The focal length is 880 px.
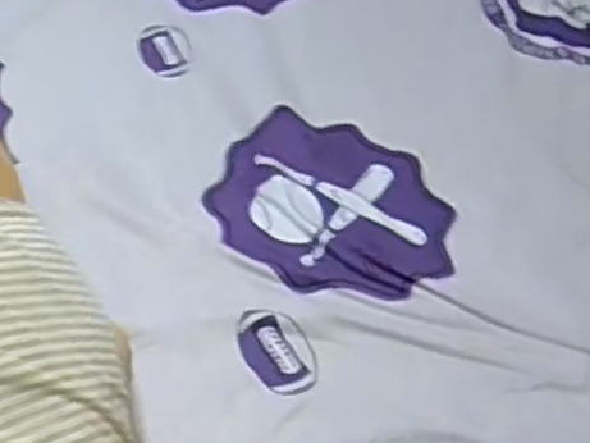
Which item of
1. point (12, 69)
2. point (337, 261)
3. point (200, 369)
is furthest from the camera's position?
point (12, 69)

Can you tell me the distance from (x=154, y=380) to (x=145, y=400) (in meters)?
0.024

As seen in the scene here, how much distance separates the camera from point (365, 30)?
1454 millimetres

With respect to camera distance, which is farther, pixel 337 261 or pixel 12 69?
pixel 12 69

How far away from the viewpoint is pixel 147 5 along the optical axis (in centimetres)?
146.5

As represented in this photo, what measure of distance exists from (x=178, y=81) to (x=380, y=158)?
339 millimetres

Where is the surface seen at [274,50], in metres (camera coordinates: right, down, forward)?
(-0.035, -0.277, 1.424)

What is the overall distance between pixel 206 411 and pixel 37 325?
10.52 inches

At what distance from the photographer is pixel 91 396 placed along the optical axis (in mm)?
852

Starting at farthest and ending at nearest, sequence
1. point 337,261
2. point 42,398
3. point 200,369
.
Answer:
point 337,261, point 200,369, point 42,398

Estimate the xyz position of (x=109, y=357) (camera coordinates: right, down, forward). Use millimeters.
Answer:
(-187, 137, 881)

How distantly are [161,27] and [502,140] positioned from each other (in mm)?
569

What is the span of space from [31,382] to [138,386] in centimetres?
23.0

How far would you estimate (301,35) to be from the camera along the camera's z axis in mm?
1447

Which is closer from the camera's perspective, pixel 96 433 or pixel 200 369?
pixel 96 433

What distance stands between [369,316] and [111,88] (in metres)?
0.551

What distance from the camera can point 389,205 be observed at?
48.27 inches

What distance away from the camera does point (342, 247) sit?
1173 mm

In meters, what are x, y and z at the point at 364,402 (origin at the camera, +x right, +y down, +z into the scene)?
(0.077, 0.210, 1.058)

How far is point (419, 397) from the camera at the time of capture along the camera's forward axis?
1.070m

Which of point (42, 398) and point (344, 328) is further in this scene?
point (344, 328)

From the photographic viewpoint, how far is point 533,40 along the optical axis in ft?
4.827

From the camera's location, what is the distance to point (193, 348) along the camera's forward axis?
1.036 meters
